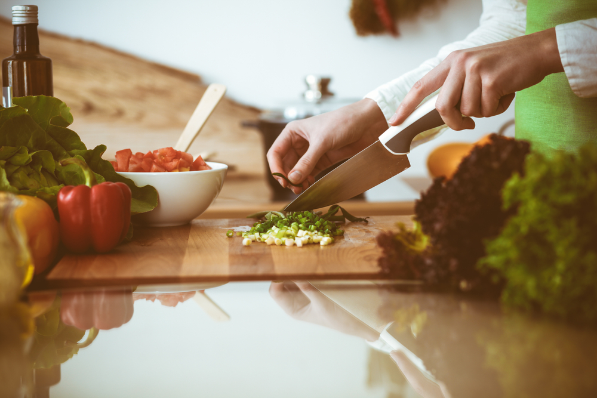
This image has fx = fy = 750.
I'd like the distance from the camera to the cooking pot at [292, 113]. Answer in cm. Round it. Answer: Maybe 144 cm.
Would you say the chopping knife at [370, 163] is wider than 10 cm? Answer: No
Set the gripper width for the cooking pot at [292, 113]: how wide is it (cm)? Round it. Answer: It measures about 25 cm.
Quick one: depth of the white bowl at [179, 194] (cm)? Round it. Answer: Looks like 102 cm.
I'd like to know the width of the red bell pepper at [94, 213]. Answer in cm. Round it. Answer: 8 cm wide.
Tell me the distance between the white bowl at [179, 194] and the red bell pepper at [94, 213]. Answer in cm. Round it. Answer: Somewhere around 17 cm.
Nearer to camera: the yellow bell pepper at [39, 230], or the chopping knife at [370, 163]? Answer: the yellow bell pepper
